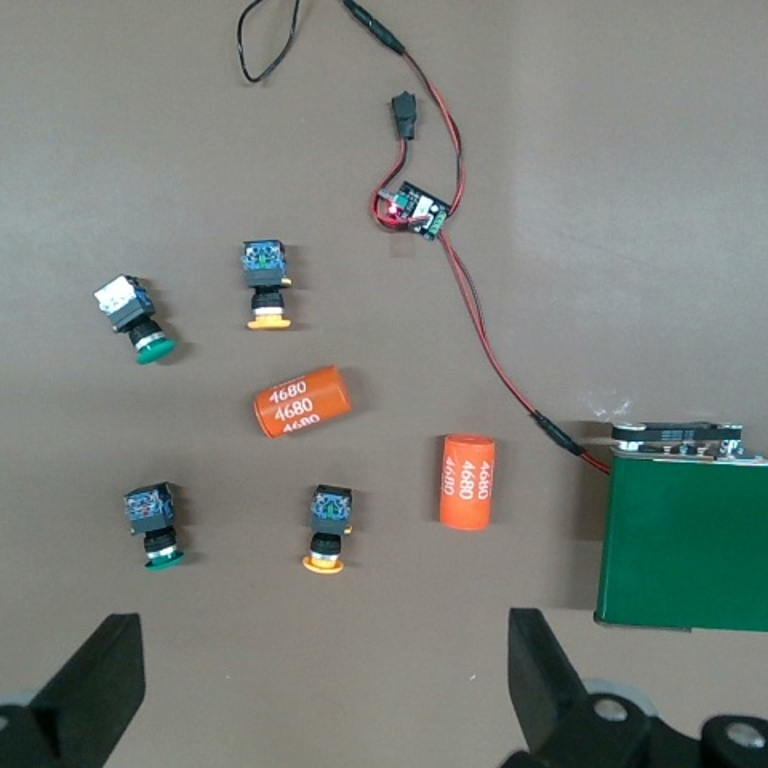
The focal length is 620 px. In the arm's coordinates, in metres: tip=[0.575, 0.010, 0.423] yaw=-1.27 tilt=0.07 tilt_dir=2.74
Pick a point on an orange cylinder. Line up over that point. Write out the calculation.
Orange cylinder: at (311, 399)
Where the gripper would land: (379, 390)
Gap right in the image ~ -0.060 m
Gap up in the image ~ 0.000 m
Image right, in the arm's axes = (cos(yaw), sin(yaw)) = (cos(-1.27), sin(-1.27)) = (0.296, -0.955)
Image up, in the arm's axes = (-sin(yaw), cos(yaw)) = (0.955, 0.296)
Move = gap right * image right + gap up * image up = -0.060 * (0.296, -0.955) + 0.000 * (0.955, 0.296) = (-0.018, 0.057) m
Goal = tip + move = (0.575, 0.010) + (-0.018, 0.057) = (0.557, 0.067) m
Distance to move = sqrt((-0.018)**2 + 0.057**2) = 0.060 m
Already lined up (within 0.02 m)? 0.060 >= 0.02, so no
